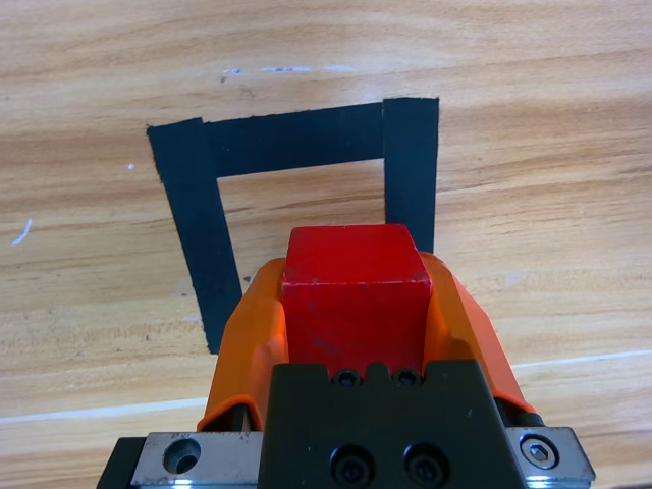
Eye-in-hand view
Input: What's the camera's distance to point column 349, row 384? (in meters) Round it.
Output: 0.08 m.
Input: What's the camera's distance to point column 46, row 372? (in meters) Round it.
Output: 0.19 m.
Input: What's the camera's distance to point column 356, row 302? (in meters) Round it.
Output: 0.11 m.
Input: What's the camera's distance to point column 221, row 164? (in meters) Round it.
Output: 0.15 m.
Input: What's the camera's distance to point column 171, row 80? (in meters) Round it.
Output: 0.13 m.
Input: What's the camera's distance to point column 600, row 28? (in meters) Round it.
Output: 0.13 m.
